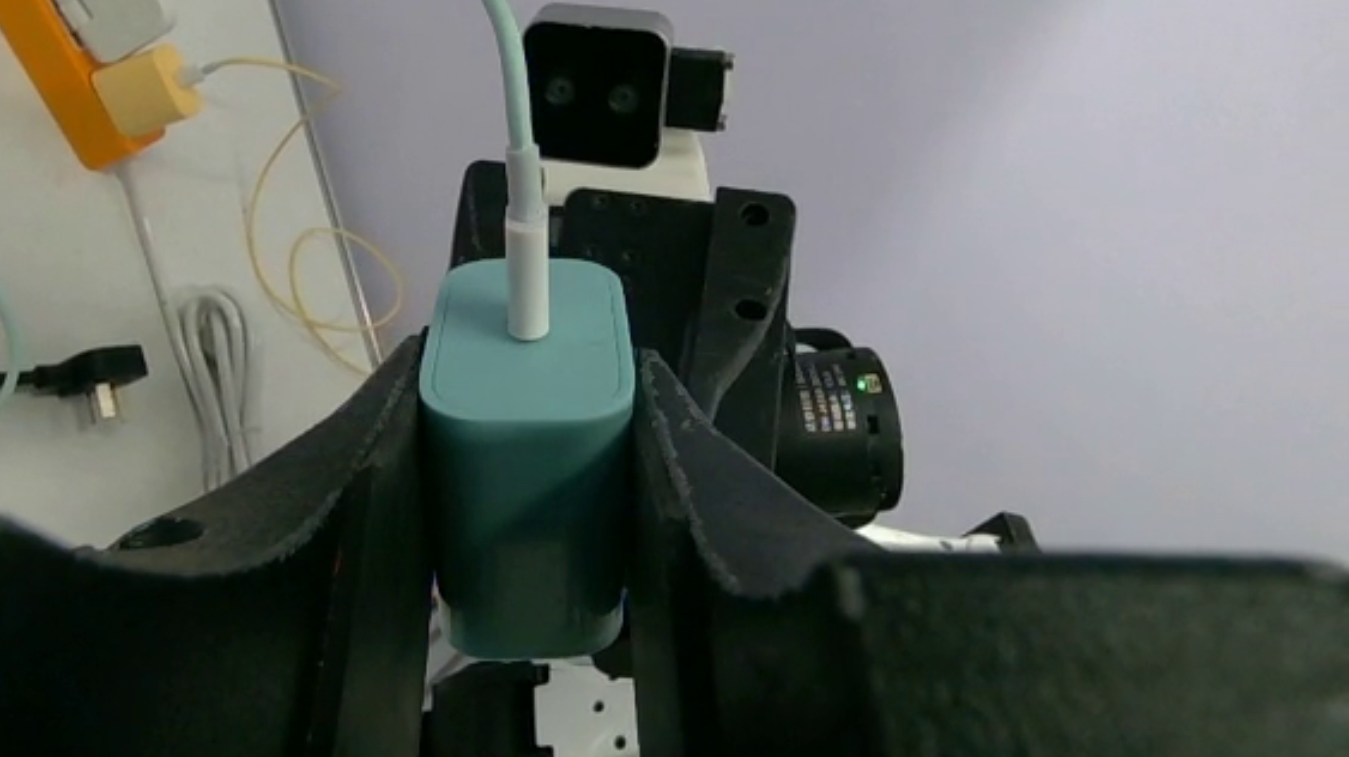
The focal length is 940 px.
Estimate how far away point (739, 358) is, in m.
0.200
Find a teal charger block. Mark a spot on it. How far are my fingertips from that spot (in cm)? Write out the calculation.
Where the fingertips would meet: pixel (541, 364), depth ~ 14.9 cm
Teal charger block: pixel (525, 420), depth ~ 11.2 cm
Forward = object depth - fingertip depth = 11.2 - 14.9 = -3.7 cm
Right of the fingertips ~ 0.0 cm
Down from the fingertips ~ 0.2 cm
Distance = sqrt(forward**2 + right**2 + down**2) = sqrt((-3.7)**2 + 0.0**2 + 0.2**2) = 3.7 cm
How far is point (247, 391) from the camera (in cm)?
57.2
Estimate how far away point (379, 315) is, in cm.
88.4
